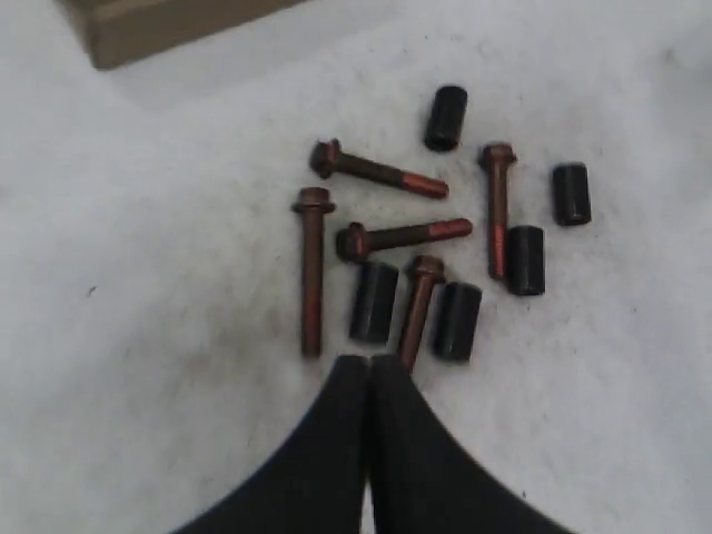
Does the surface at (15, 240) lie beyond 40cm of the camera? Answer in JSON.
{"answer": false}

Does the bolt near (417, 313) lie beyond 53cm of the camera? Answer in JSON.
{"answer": false}

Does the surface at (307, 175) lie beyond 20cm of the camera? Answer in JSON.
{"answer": true}

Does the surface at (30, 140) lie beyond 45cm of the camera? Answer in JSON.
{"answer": false}

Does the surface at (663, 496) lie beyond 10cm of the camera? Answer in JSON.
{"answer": true}

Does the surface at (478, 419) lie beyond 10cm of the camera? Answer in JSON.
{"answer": true}

